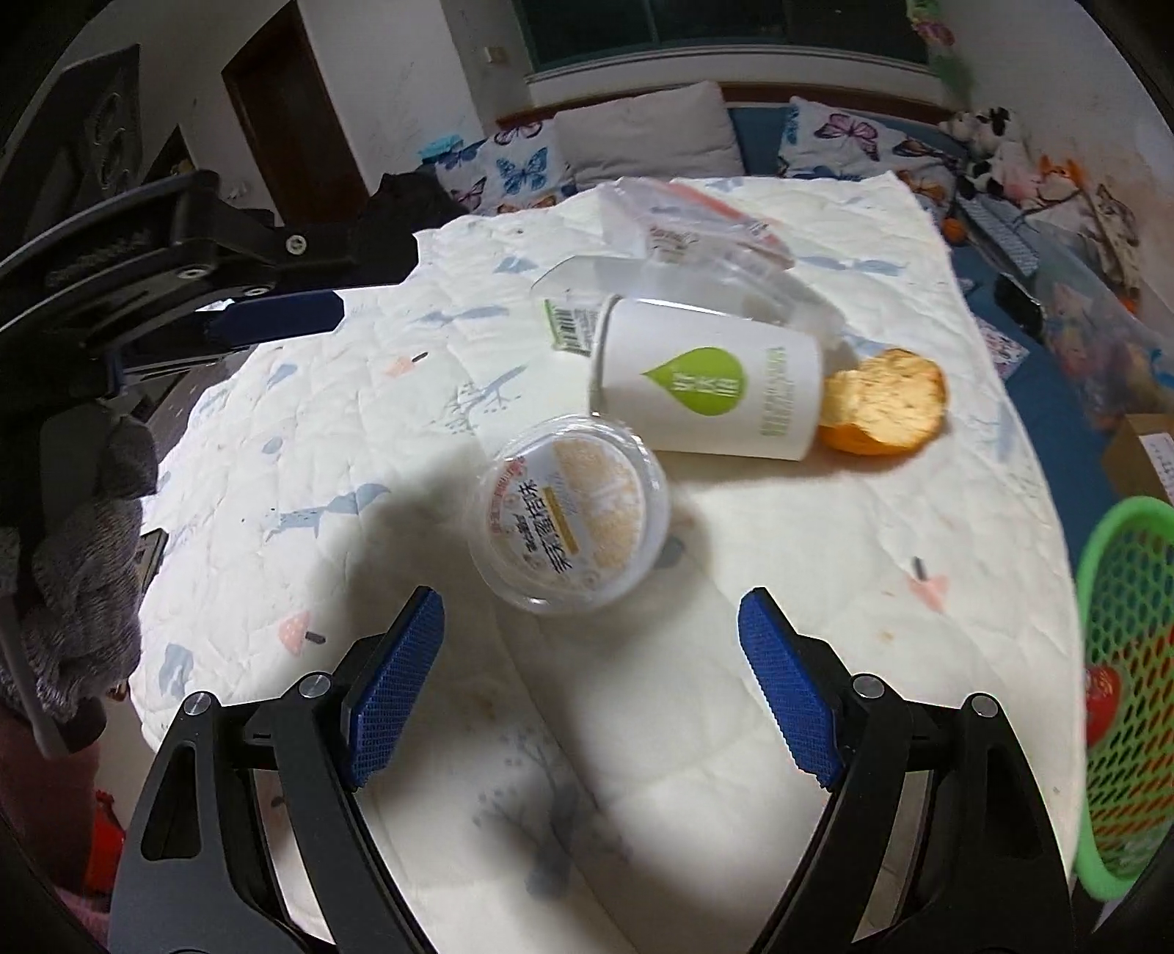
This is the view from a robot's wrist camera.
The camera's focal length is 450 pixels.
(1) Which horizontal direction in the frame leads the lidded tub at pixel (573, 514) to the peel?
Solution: Right
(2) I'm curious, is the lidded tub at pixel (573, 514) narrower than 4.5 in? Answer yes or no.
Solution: Yes
